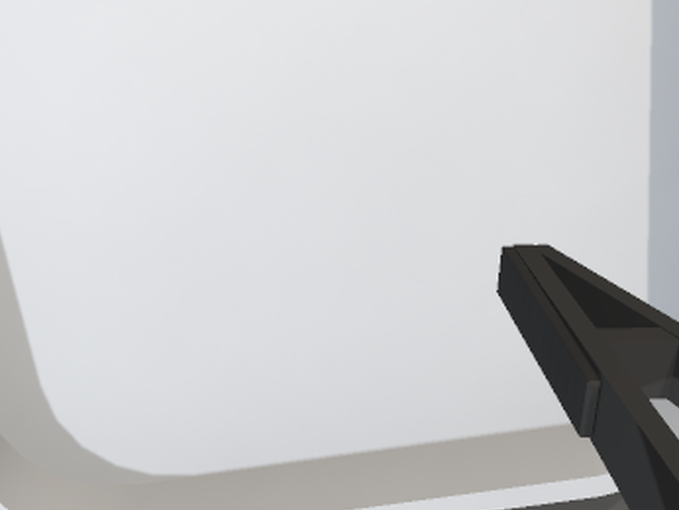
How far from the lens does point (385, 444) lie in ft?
0.989

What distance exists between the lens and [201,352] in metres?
0.280

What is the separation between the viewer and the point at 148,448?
0.293 m

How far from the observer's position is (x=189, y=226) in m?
0.263

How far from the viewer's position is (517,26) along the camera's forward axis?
0.249 m

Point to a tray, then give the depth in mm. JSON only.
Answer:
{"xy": [281, 81], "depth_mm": 248}

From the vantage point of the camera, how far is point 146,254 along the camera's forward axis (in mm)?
265

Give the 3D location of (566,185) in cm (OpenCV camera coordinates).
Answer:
(5.8, -1.8, 27.0)

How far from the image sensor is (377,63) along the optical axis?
249 millimetres

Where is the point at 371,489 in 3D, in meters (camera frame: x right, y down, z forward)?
(0.009, 0.064, 0.288)

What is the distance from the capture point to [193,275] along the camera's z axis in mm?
269
